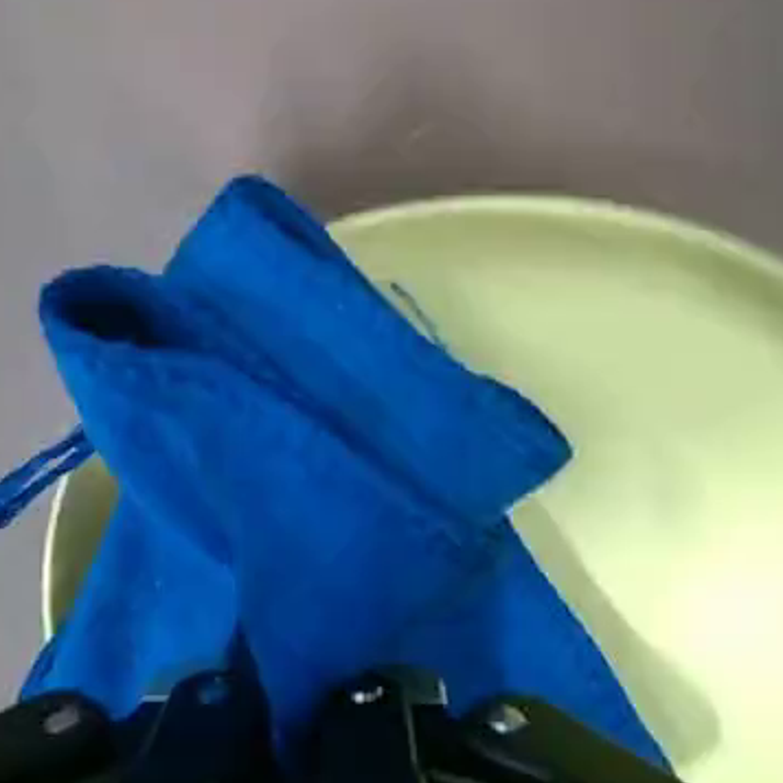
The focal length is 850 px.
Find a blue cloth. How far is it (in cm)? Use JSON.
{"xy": [323, 477], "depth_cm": 14.1}
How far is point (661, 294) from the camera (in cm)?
15.1
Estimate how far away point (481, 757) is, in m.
0.099
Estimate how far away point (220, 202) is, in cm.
15.2
